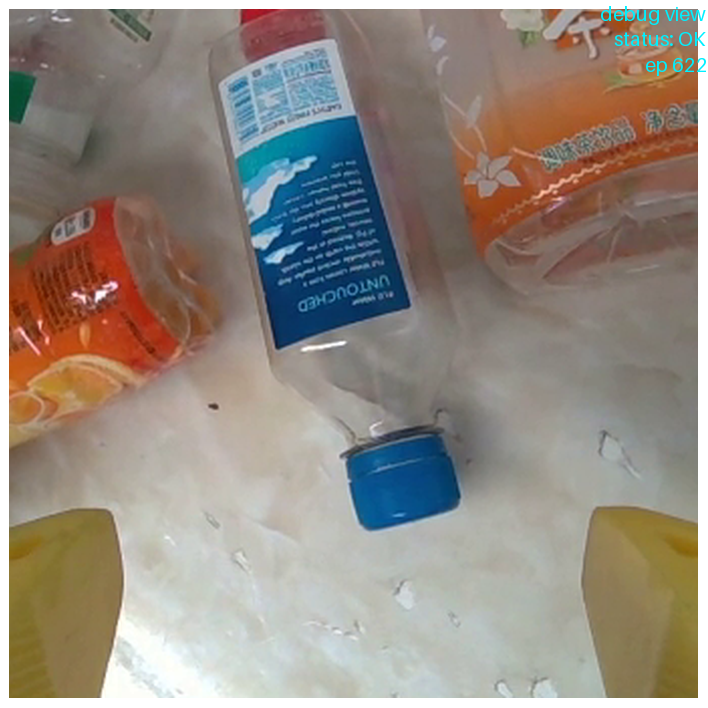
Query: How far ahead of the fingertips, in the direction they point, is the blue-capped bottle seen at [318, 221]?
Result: 139 mm.
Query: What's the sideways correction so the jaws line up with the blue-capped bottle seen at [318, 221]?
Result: 8 mm to the left.
